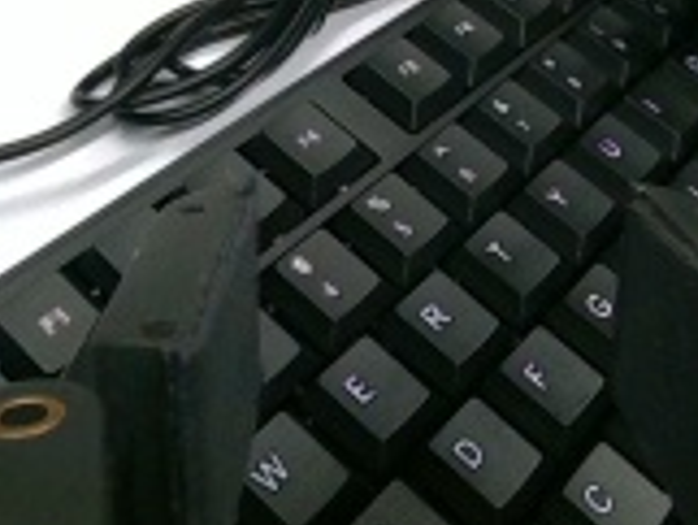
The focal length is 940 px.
Need to know the nearer one: the surface at x=535, y=32 or the surface at x=331, y=210.
Answer: surface at x=331, y=210
Which is the more faraway one, the surface at x=639, y=284 or the surface at x=661, y=505?
Answer: surface at x=661, y=505
Need depth of the surface at x=648, y=88 from the camera. Report lengths in cm.
Answer: 19.9
The surface at x=513, y=141 is how far from the camera? Report lengths in cm.
Answer: 18.3
For this image, determine the depth of the surface at x=427, y=106. Report lengths in cm.
Answer: 18.5
